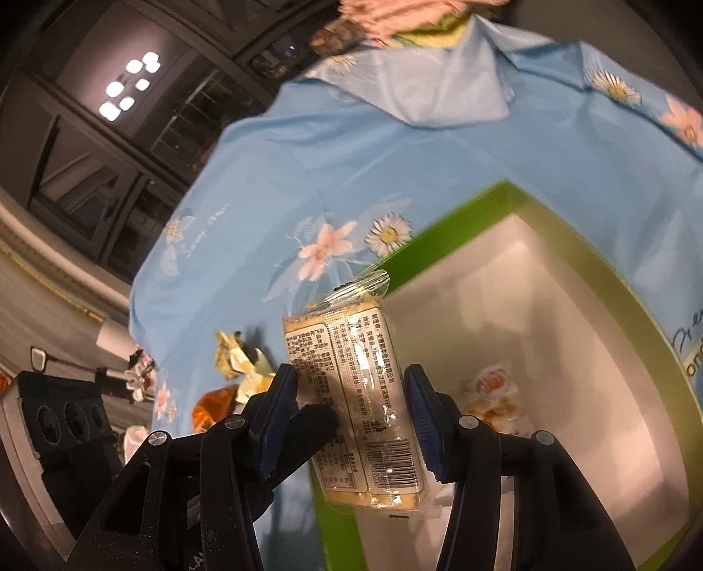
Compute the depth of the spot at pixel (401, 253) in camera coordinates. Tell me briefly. 187 millimeters or so.
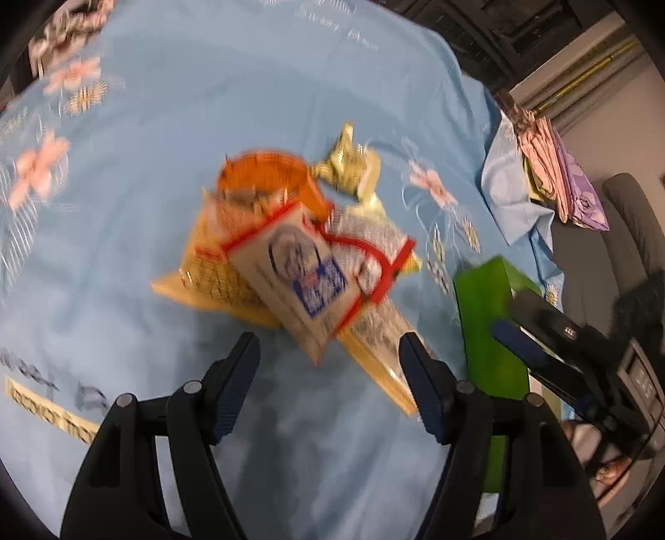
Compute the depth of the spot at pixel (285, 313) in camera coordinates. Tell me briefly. 137 millimeters or so.
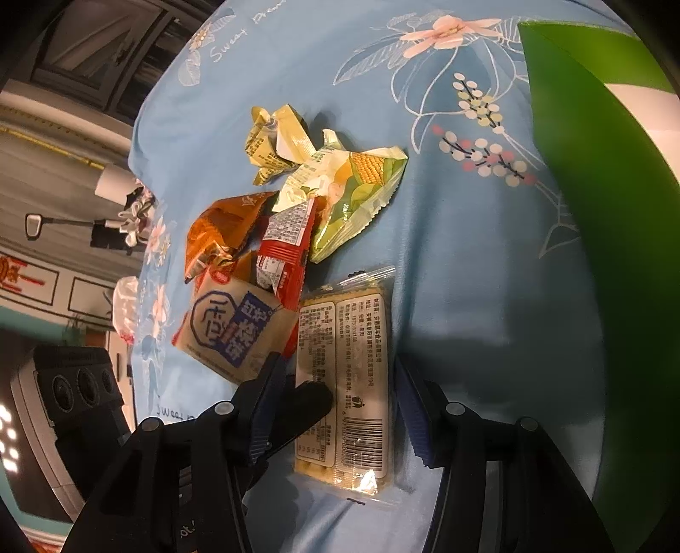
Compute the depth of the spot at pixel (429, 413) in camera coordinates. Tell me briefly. 75 millimeters or so.
